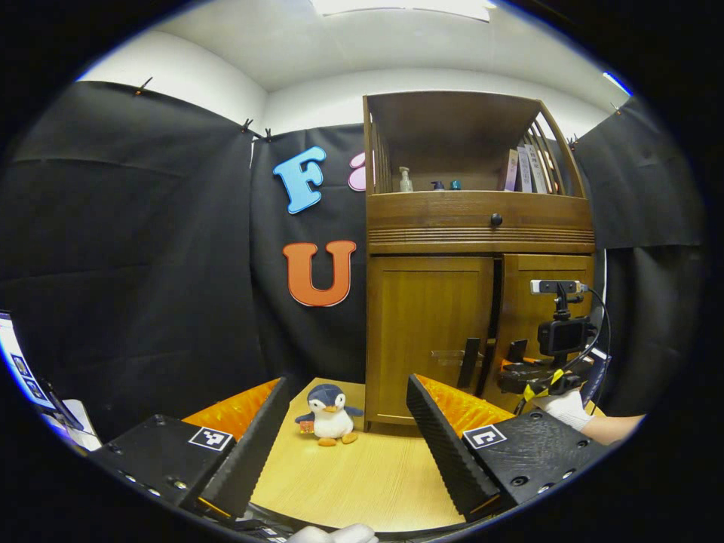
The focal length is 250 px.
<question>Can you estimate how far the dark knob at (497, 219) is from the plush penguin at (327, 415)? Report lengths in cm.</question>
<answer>about 64 cm</answer>
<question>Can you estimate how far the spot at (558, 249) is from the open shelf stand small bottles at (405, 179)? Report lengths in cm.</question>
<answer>about 55 cm</answer>
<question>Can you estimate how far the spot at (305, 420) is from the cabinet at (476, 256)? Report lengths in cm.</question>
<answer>about 61 cm</answer>
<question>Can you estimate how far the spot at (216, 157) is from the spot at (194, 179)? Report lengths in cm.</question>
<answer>about 17 cm</answer>
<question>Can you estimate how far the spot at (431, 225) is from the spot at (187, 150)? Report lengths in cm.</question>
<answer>about 90 cm</answer>
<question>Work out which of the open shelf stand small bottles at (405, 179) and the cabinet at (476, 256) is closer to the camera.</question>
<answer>the cabinet</answer>
